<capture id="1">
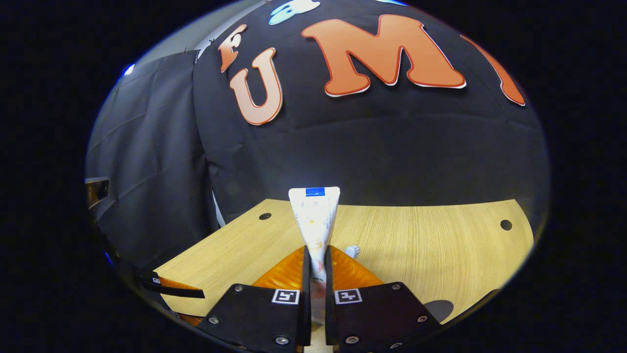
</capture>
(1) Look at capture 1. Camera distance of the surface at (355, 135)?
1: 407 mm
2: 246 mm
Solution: 1
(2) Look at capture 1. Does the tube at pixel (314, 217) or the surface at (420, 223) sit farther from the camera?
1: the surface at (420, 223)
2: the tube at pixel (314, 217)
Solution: 1
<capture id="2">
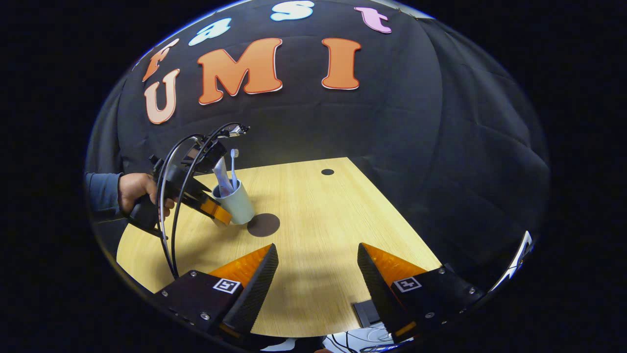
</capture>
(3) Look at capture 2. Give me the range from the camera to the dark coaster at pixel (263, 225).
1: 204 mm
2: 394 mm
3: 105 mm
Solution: 2
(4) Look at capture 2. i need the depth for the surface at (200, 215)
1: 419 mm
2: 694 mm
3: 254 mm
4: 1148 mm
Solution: 1
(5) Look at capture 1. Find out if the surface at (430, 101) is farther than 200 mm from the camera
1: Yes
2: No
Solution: 1
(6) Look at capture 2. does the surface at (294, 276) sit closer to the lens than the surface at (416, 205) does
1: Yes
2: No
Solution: 1
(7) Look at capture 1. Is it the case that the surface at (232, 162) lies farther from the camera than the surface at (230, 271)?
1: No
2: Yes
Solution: 2
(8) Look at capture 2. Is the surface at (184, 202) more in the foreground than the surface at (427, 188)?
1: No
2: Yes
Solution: 2
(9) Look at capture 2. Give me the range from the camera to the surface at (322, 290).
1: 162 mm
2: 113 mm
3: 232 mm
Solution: 3
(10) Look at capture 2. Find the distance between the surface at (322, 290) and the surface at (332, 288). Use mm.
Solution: 22 mm
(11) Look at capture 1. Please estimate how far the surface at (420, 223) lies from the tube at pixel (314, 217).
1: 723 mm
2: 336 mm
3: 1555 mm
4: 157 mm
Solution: 2
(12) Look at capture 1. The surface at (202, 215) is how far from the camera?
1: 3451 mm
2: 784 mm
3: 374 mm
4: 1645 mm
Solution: 2
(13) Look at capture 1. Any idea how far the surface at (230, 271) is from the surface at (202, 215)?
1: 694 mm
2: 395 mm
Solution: 1
